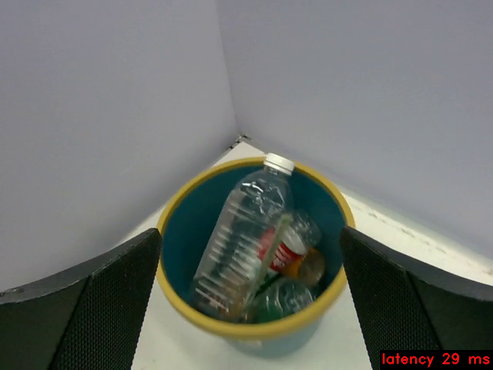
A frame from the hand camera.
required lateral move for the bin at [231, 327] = left
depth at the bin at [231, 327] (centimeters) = 30.2
